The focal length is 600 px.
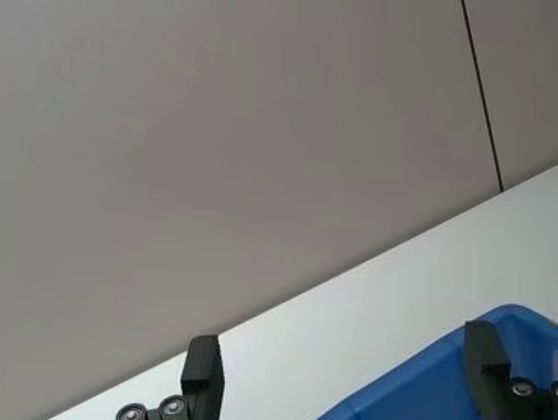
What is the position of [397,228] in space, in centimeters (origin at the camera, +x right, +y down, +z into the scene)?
(12.9, 2.0, 64.5)

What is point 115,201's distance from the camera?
0.530 meters

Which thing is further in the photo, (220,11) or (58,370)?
(58,370)

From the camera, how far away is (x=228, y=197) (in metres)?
0.566

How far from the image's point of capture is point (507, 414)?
15.6cm

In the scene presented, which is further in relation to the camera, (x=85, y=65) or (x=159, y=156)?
(x=159, y=156)

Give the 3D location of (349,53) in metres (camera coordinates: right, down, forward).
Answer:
(0.069, -0.153, 0.567)

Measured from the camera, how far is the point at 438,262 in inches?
22.73

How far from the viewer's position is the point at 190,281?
57.7 centimetres

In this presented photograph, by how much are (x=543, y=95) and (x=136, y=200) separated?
46.8 centimetres

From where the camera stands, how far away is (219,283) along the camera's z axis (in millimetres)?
588

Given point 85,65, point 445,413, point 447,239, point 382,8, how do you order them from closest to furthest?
point 445,413 → point 85,65 → point 382,8 → point 447,239

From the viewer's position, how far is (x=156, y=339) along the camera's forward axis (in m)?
0.580

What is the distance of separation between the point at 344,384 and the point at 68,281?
0.253 m

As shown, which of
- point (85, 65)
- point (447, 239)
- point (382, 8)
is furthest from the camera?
point (447, 239)

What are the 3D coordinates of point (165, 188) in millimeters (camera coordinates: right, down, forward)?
(-102, -21, 542)

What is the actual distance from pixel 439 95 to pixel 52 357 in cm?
45.2

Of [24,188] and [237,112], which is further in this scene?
[237,112]

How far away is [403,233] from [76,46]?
0.380m

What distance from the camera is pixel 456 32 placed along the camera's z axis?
23.70 inches

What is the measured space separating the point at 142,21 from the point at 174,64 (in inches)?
1.73

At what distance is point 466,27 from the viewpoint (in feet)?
1.985

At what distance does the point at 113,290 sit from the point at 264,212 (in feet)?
0.507
